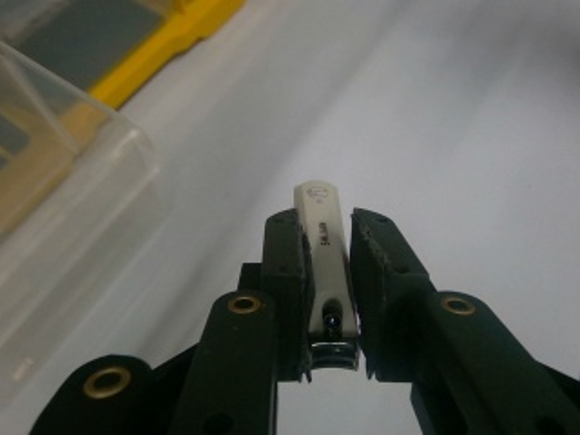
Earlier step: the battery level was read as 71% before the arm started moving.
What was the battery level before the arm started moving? 71%
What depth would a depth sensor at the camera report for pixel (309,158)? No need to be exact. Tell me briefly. Maybe 26cm.
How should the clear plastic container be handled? Hold it gently by its sides and avoid squeezing hard, since thin, clear plastic can crack.
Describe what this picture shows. A dark gripper has a cream nail clipper between its jaws over a pale surface, with a clear plastic container and something yellow at the upper left.
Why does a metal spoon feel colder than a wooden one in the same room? Metal conducts heat away from your hand faster than wood does.
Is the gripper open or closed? Mostly closed, around an object
